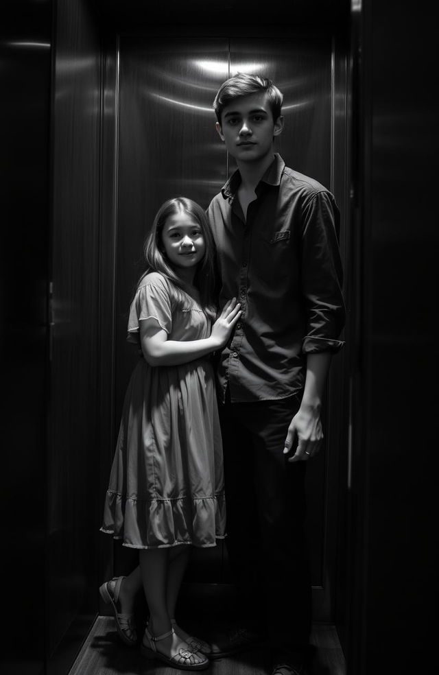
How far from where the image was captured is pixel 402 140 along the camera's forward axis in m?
1.21

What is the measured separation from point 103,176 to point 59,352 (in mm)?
779

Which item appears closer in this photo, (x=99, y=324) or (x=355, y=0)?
(x=355, y=0)

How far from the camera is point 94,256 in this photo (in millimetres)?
2223

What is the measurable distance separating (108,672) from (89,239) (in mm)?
1291

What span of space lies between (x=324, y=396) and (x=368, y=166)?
1.21 meters

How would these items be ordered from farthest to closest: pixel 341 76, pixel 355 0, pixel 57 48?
pixel 341 76 → pixel 57 48 → pixel 355 0

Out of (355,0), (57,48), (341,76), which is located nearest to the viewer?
(355,0)

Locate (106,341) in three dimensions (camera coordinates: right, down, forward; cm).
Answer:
(-39, 2, 233)

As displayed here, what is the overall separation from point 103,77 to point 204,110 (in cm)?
36

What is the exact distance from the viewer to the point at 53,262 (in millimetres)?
1703

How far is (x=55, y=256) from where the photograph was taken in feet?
5.70

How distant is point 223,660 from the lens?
78.8 inches

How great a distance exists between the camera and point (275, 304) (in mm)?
1882

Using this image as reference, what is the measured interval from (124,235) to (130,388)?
0.60 metres

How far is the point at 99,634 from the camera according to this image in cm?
216

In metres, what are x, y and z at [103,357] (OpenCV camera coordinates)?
(-0.40, 0.07, 2.32)

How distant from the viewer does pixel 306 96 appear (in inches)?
90.8

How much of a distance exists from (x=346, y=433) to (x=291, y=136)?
1016 millimetres

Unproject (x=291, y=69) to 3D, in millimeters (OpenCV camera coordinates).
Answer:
(248, -917, 2312)

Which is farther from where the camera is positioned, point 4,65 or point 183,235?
point 183,235

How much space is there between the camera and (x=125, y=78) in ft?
7.66

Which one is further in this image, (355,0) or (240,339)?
(240,339)
